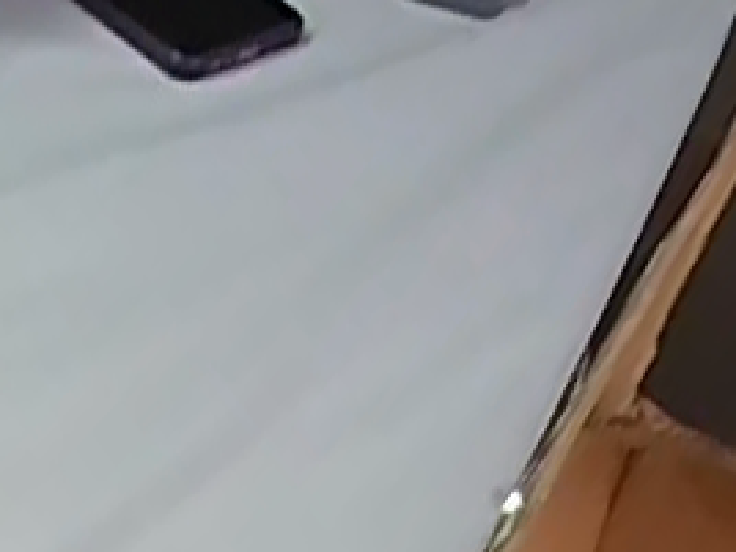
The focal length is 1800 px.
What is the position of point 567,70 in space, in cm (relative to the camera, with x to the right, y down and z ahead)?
(8.8, -9.1, 80.6)

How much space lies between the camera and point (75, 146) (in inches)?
28.56

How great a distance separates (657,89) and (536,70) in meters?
0.057

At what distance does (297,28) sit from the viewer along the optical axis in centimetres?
78.7

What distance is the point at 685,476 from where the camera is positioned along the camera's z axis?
3.103 feet

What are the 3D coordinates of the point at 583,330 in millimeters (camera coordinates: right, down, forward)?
(80, 20, 675)

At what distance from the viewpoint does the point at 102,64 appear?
2.481ft

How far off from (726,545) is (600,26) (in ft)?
0.962

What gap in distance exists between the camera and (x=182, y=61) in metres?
0.756

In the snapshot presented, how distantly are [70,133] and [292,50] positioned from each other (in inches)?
4.38

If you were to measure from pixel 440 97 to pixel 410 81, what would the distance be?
1.6cm

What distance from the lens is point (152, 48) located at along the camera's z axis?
755 millimetres

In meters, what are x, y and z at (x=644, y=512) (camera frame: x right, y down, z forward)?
(0.147, 0.126, 0.973)

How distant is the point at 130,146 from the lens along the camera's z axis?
72.6cm

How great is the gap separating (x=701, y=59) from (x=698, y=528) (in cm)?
26.0

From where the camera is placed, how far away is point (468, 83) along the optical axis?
0.779 meters

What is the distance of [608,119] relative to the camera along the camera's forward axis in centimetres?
78.8

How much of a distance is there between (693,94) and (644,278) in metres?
0.141
